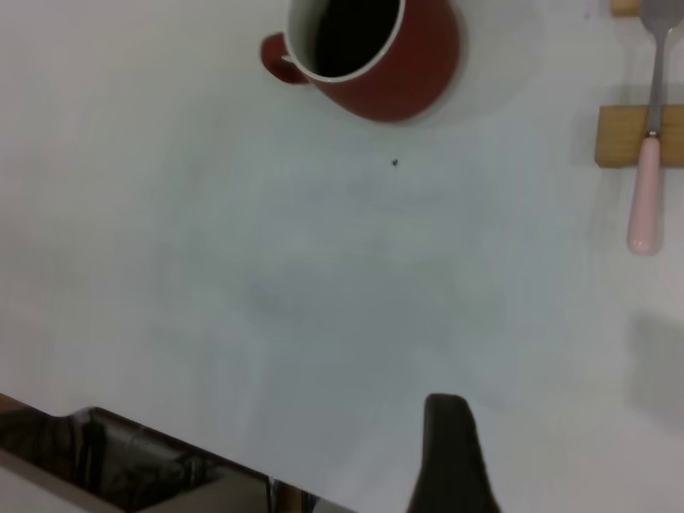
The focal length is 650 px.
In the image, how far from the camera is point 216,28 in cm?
54.2

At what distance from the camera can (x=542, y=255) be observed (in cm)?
40.1

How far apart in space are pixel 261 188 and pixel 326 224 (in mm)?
67

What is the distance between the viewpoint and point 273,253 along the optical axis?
498mm

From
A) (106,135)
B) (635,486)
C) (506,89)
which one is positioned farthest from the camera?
(106,135)

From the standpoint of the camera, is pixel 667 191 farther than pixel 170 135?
No

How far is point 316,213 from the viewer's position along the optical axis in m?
0.482

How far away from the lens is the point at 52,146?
2.063 ft

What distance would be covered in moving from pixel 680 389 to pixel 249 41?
0.394 meters

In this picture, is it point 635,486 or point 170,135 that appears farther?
point 170,135

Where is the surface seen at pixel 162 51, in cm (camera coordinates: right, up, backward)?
(-15.1, 18.3, -56.9)

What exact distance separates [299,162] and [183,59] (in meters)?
0.155

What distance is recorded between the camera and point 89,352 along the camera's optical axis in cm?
58.5

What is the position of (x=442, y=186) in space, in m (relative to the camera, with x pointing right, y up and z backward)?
(0.072, 0.051, -0.436)

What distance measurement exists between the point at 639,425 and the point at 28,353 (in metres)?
0.529

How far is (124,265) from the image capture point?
1.878 feet

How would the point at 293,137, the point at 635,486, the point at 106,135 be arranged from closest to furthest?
1. the point at 635,486
2. the point at 293,137
3. the point at 106,135

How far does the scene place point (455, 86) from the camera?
439mm

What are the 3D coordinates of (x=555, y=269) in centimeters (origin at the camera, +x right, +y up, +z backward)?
(13.3, -0.5, -39.7)

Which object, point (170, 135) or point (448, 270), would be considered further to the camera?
point (170, 135)

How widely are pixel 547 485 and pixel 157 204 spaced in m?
0.374

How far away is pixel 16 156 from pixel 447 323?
475 mm

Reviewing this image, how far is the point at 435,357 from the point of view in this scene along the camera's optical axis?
42.8 centimetres
